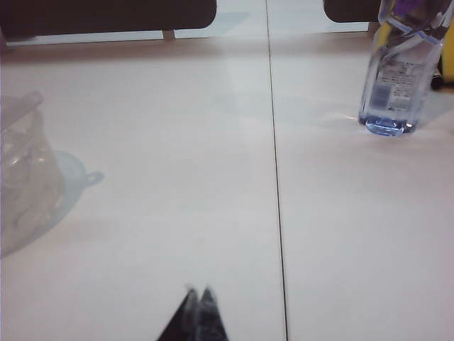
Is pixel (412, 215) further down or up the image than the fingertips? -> up
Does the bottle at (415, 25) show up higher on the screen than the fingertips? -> yes
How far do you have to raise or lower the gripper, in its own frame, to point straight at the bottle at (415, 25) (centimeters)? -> 4.0 cm up
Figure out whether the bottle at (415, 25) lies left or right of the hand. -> right
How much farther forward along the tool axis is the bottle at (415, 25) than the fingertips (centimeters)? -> roughly 25.7 cm
